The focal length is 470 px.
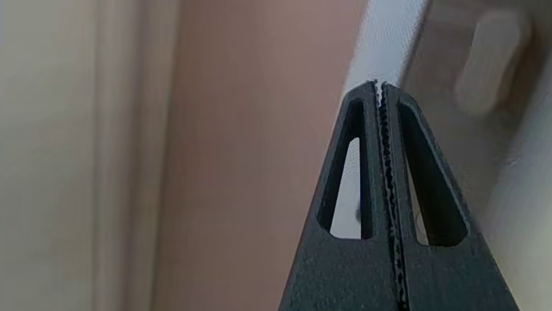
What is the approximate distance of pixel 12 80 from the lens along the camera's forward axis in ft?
1.347

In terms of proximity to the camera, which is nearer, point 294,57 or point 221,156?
point 294,57

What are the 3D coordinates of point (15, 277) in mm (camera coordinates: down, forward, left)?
(120, 513, 258)

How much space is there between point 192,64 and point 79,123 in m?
0.121

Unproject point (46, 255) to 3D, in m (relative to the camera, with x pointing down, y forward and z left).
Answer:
(0.101, 0.523, 0.234)

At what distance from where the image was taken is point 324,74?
361mm

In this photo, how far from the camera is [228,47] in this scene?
442 mm

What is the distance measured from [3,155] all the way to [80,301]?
0.221 metres

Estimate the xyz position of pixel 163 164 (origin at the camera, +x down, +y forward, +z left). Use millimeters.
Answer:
(10, 585, 132)

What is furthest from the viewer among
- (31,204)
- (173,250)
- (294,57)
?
(173,250)

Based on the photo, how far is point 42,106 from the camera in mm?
439

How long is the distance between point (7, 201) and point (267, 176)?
23.9cm

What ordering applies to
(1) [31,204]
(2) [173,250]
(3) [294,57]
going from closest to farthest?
1. (3) [294,57]
2. (1) [31,204]
3. (2) [173,250]

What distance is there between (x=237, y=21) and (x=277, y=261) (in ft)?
0.767

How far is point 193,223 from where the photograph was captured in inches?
22.79

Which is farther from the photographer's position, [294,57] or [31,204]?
[31,204]

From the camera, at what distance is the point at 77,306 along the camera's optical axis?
1.924 ft

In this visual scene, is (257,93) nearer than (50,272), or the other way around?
(257,93)

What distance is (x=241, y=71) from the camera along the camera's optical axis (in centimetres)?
43.8

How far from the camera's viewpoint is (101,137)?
19.44 inches

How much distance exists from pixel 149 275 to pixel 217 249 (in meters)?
0.163

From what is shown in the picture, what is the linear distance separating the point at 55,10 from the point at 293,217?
26.3 cm

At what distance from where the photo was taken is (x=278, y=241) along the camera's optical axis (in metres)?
0.466
